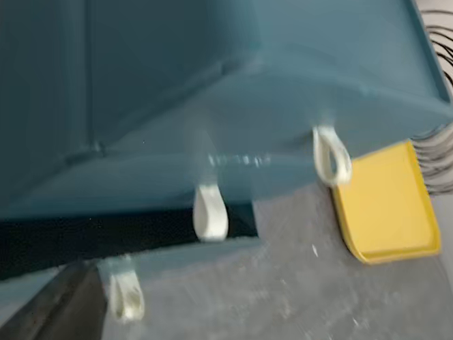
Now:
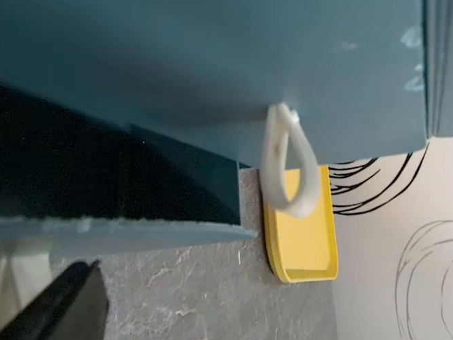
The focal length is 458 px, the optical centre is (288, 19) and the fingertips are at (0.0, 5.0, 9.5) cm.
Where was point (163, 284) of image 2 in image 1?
[243, 277]
